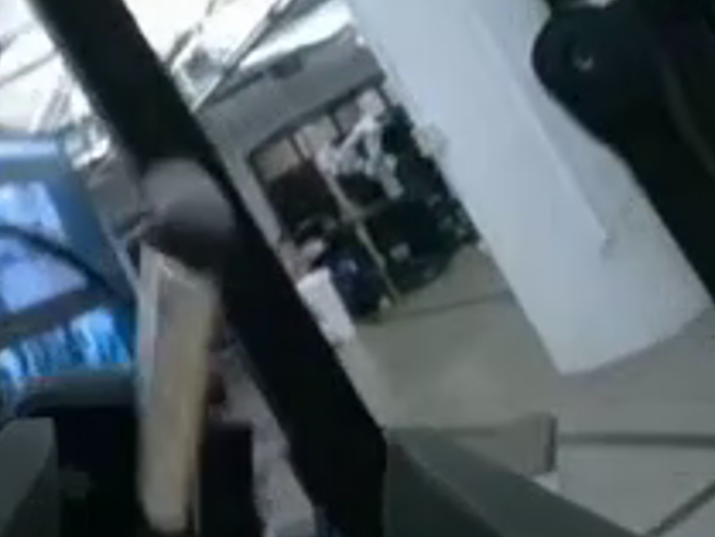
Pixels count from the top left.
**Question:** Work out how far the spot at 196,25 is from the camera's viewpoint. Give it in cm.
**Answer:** 508 centimeters

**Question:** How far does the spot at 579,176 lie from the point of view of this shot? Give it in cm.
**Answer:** 449 centimeters

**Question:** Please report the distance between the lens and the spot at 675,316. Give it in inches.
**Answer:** 181 inches

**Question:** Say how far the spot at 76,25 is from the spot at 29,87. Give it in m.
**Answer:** 3.80 meters

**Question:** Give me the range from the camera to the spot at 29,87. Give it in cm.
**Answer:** 412 centimeters

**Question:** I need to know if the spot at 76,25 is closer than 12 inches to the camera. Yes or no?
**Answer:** no

